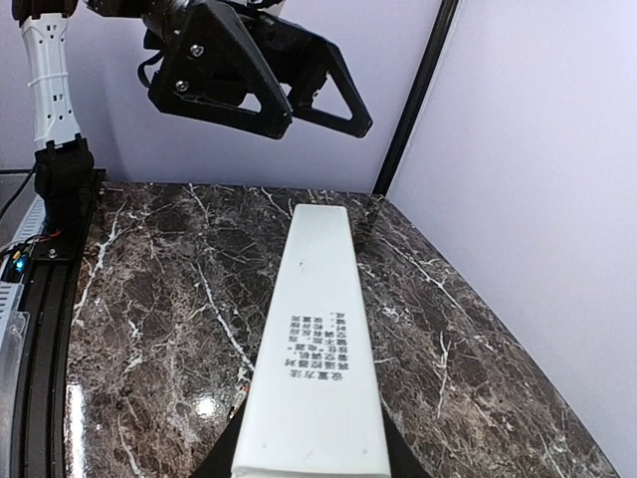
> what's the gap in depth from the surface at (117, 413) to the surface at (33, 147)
26.0 centimeters
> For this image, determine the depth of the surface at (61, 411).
25.0 centimeters
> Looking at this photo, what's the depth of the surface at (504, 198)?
61.5 centimeters
